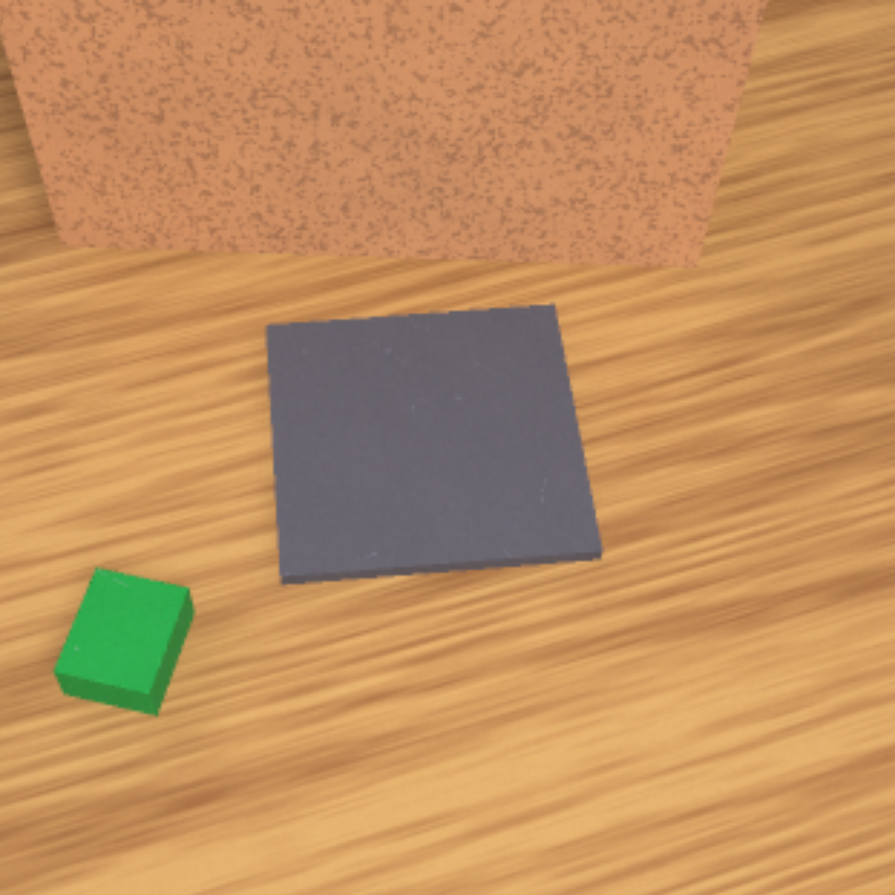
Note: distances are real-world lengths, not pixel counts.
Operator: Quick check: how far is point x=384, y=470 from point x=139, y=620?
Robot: 10 cm
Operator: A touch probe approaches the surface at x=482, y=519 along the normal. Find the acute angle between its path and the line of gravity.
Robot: 0°
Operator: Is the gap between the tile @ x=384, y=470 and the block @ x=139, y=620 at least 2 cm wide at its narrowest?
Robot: yes
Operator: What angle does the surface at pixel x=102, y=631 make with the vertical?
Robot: 90°
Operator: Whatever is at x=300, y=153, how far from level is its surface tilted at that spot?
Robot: 90°
